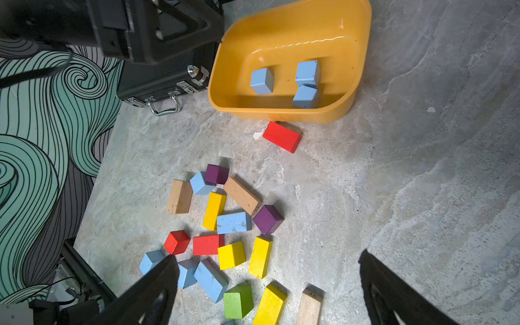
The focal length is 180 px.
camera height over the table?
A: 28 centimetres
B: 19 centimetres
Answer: A: 28 centimetres
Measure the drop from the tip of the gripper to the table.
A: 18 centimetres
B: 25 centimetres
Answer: A: 18 centimetres
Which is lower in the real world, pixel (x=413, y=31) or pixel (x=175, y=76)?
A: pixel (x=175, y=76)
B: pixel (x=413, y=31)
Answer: B: pixel (x=413, y=31)
